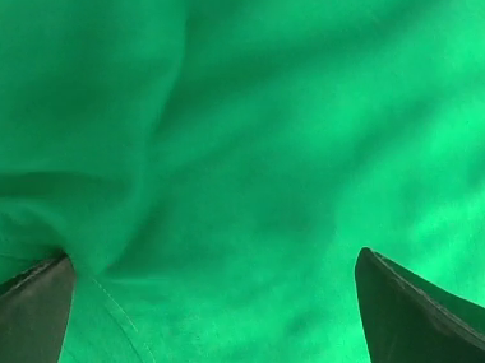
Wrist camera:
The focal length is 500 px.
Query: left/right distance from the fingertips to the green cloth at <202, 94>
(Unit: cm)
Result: Left by 0.2 cm
